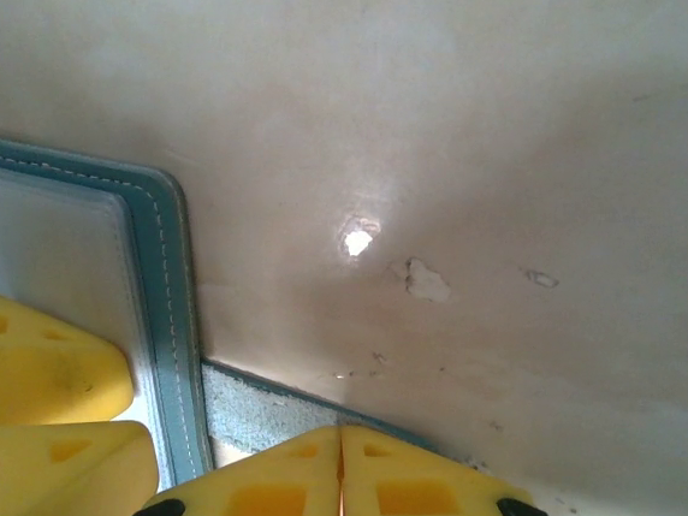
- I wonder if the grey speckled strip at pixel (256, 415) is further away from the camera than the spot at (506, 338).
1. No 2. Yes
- 2
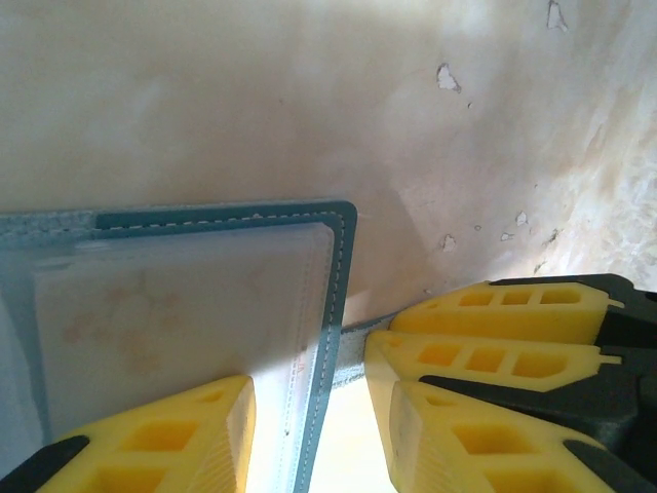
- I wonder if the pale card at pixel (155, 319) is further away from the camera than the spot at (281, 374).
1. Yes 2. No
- 2
